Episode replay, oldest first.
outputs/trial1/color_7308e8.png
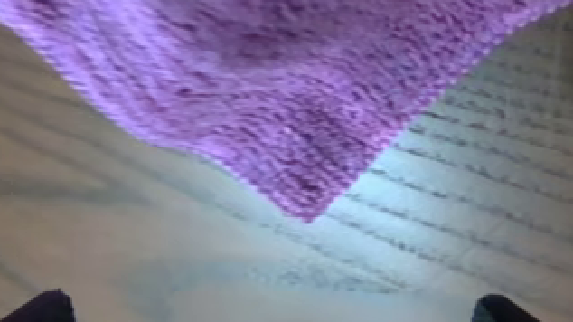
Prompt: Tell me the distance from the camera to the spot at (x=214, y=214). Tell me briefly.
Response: Roughly 0.169 m.

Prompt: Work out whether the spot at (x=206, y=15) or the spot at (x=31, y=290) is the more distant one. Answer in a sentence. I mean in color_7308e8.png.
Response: The spot at (x=31, y=290) is deeper.

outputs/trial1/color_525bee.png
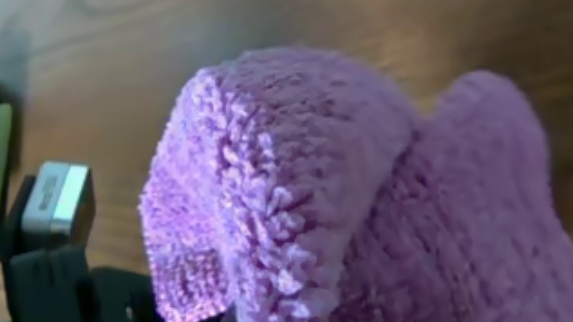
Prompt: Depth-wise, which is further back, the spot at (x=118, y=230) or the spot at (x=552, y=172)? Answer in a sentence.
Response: The spot at (x=118, y=230), it's more distant.

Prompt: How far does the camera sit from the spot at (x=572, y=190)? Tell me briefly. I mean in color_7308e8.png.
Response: Depth: 0.126 m.

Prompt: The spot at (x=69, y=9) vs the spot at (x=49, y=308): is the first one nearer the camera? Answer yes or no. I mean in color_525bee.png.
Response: No

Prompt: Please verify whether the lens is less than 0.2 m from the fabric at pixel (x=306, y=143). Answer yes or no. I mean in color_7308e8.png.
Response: Yes

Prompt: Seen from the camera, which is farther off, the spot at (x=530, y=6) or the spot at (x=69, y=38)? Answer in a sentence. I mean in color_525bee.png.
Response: The spot at (x=69, y=38) is farther.

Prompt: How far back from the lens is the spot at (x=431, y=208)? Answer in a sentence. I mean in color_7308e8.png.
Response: It's about 0.141 m away.

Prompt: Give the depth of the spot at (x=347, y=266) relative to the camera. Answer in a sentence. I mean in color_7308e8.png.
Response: The depth is 0.159 m.

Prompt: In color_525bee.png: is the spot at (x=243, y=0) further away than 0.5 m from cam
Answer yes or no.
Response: No

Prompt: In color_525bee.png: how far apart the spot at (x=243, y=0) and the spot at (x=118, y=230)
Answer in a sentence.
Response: I'd say 0.172 m.

